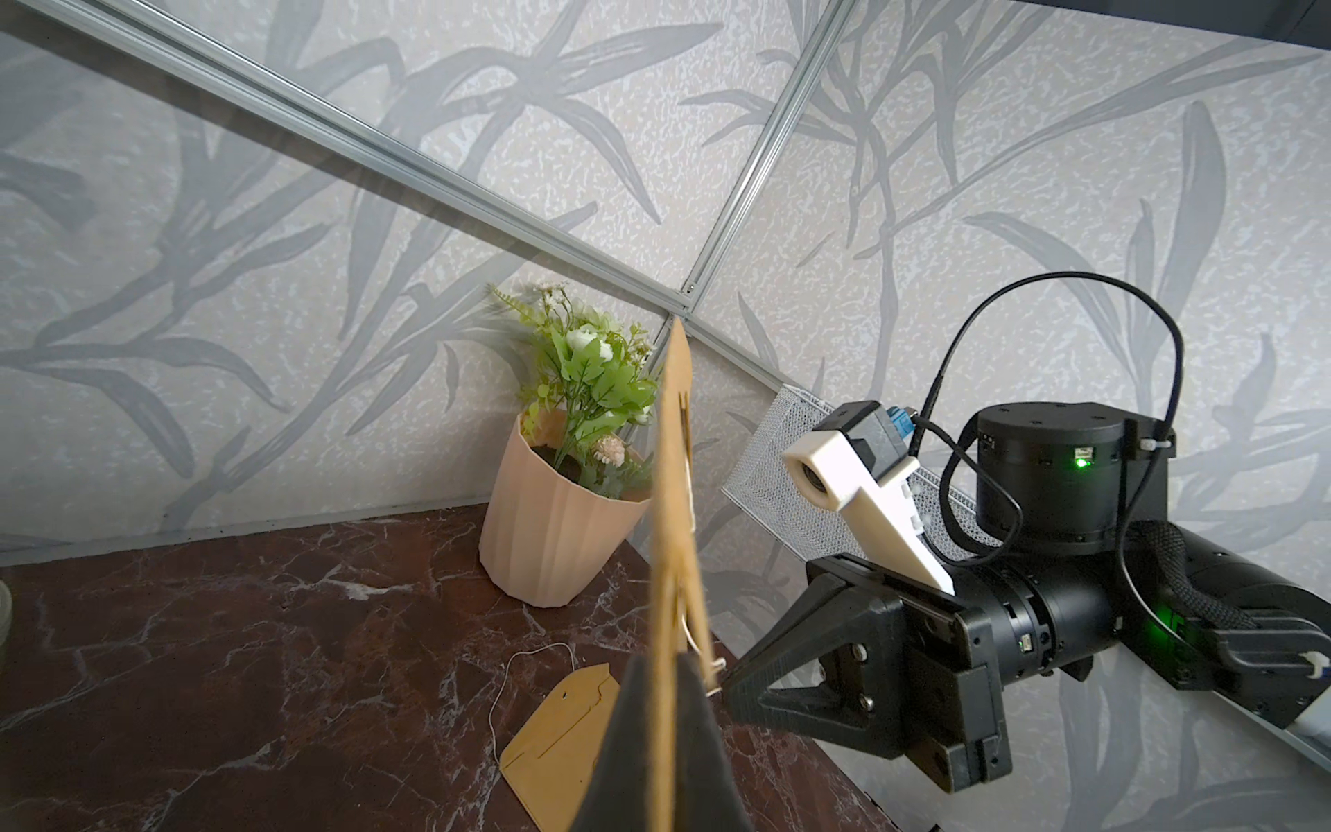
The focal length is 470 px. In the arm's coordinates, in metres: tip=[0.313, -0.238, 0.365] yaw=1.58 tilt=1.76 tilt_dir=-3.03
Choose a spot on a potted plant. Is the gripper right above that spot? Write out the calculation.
Potted plant: pixel (566, 509)
Going straight down, the gripper lands at: (663, 677)
Error right in the image ≈ -0.020 m
Error up in the image ≈ 0.403 m
Image right, in the arm's axes = (cos(yaw), sin(yaw)) = (cos(1.58), sin(1.58)) = (-0.009, 1.000)
Image up, in the arm's axes = (-sin(yaw), cos(yaw)) = (-1.000, -0.009)
Move = error right × image right + error up × image up = -0.020 × (-0.009, 1.000) + 0.403 × (-1.000, -0.009) = (-0.403, -0.024) m
Target = tip + move = (0.313, -0.238) + (-0.403, -0.024) = (-0.090, -0.262) m
Distance to move = √((-0.403)² + (-0.024)²) = 0.404 m
Lined up (within 0.02 m)? 0.404 ≥ 0.02, so no
